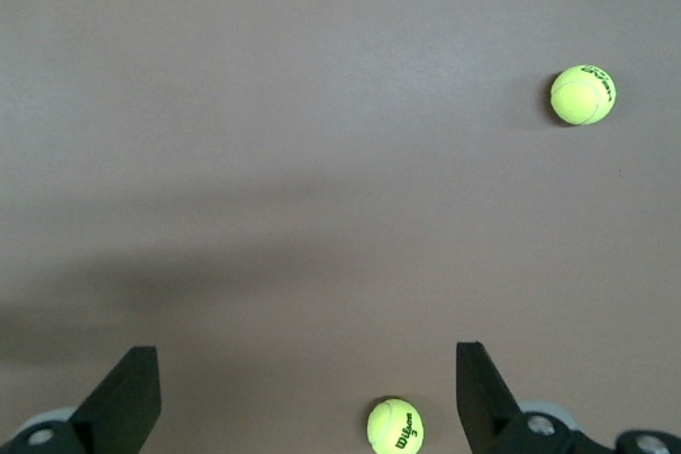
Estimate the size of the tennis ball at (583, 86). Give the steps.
Physical size ≈ 6.3 cm
Edges: (583, 66), (583, 123)
Apparent size = 123 - 66 = 57 px
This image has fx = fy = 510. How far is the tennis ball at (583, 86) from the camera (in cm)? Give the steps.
Depth = focal length * physical size / apparent size = 510 * 6.3 / 57 = 56.4 cm
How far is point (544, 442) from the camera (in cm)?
9.8
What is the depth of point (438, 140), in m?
0.611
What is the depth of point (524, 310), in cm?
63.3
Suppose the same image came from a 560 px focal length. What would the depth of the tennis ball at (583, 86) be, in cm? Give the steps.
Depth = focal length * physical size / apparent size = 560 * 6.3 / 57 = 61.9 cm
